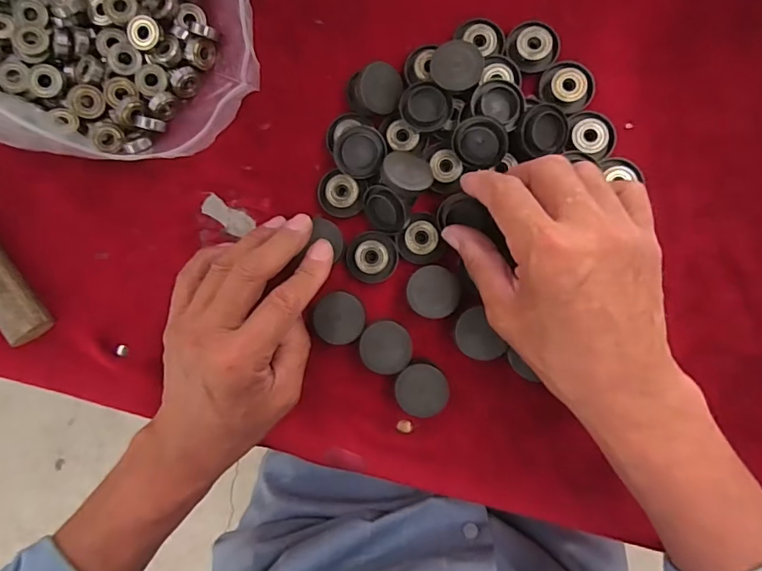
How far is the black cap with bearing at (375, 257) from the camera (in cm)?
32.1
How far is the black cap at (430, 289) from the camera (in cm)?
31.3
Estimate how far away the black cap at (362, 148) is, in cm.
32.1
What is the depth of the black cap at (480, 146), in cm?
30.5
